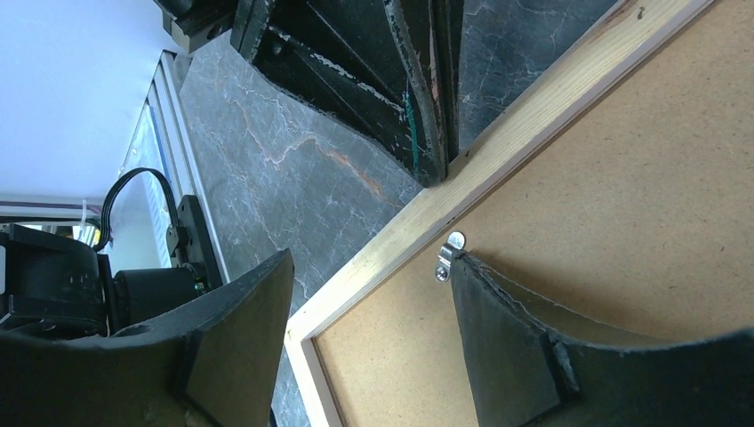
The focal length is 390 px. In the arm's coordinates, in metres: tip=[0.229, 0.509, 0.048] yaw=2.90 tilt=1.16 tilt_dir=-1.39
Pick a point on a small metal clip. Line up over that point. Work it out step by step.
Small metal clip: pixel (456, 239)
Where the gripper would land: (400, 258)
Offset right in the image ~ 0.023 m
Offset up in the image ~ 0.007 m
Image right, in the arm's axes = (cos(yaw), sin(yaw)) = (cos(2.90), sin(2.90)) = (-0.971, 0.239)
Image up, in the arm's axes = (-sin(yaw), cos(yaw)) = (-0.239, -0.971)
Move = offset right * image right + offset up * image up = 0.023 * (-0.971, 0.239) + 0.007 * (-0.239, -0.971) = (-0.024, -0.001) m
New position = tip + move = (0.229, 0.509) + (-0.024, -0.001) = (0.205, 0.508) m
Distance to move = sqrt((-0.024)**2 + (-0.001)**2) = 0.024 m
Lined up to begin with (within 0.02 m)? 0.024 >= 0.02, so no
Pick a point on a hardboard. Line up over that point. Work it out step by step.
Hardboard: pixel (616, 224)
Where the gripper would land: (400, 258)
Offset right in the image ~ 0.079 m
Offset up in the image ~ 0.010 m
Image right, in the arm's axes = (cos(yaw), sin(yaw)) = (cos(2.90), sin(2.90)) = (-0.971, 0.239)
Image up, in the arm's axes = (-sin(yaw), cos(yaw)) = (-0.239, -0.971)
Move = offset right * image right + offset up * image up = 0.079 * (-0.971, 0.239) + 0.010 * (-0.239, -0.971) = (-0.079, 0.009) m
New position = tip + move = (0.229, 0.509) + (-0.079, 0.009) = (0.150, 0.518) m
Distance to move = sqrt((-0.079)**2 + 0.009**2) = 0.080 m
Lined up to begin with (within 0.02 m)? 0.080 >= 0.02, so no
